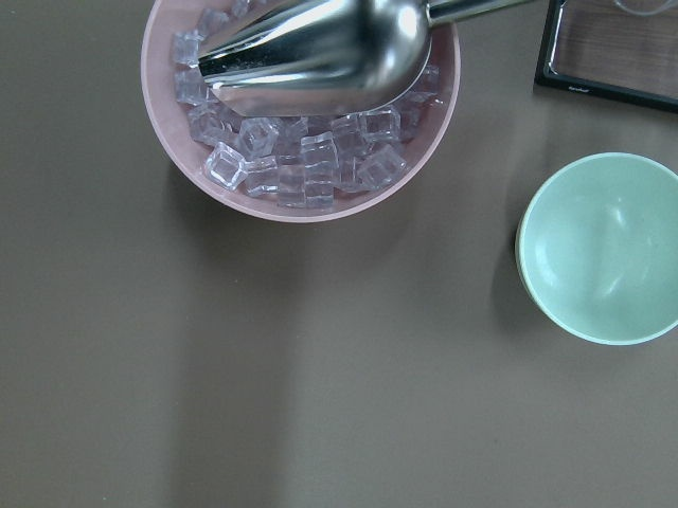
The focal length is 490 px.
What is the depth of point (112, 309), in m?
0.393
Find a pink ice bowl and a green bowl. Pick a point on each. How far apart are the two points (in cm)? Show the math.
Pink ice bowl: at (170, 127), depth: about 31.8 cm
Green bowl: at (603, 249), depth: about 38.7 cm
Difference across the image: about 32.8 cm
Depth difference = 38.7 - 31.8 = 6.9 cm
Total distance = sqrt(difference across the image^2 + depth difference^2) = sqrt(32.8^2 + 6.9^2) = 33.5 cm
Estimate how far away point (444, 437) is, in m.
0.389
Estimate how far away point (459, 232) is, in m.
0.396
